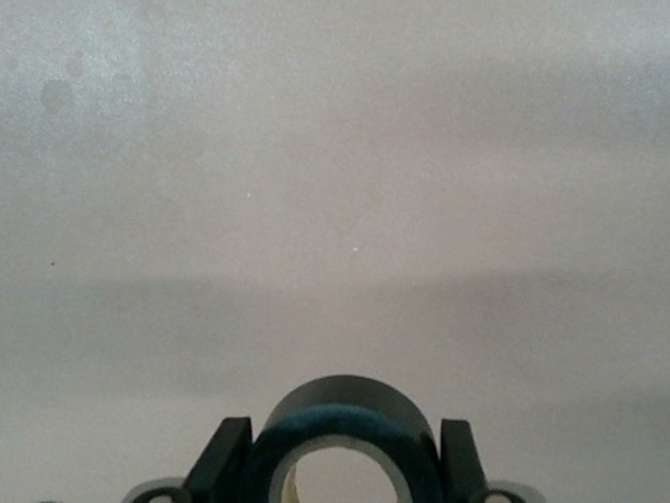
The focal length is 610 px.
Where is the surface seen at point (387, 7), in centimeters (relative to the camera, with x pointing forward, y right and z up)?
(23.5, 2.1, 9.6)

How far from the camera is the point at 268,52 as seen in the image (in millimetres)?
243

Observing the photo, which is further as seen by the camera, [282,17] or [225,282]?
[225,282]

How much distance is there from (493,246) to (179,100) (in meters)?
0.14

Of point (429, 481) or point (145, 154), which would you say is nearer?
point (429, 481)

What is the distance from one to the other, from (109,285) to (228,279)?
0.173 feet

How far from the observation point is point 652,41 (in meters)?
0.23

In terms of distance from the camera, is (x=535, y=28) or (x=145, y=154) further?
(x=145, y=154)

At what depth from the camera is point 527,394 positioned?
27.7cm

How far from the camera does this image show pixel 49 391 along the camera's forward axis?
0.29m

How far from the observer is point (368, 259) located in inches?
10.39

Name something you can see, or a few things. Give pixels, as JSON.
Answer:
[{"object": "black tape ring", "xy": [338, 499]}]

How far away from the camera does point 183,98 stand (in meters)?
0.25

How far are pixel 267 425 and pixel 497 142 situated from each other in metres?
0.16

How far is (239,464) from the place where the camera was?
0.15 meters

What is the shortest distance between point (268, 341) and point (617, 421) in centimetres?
16.9

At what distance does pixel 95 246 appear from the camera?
27.1cm

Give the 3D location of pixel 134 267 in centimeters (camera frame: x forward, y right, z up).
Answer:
(27.2, -8.7, -0.7)
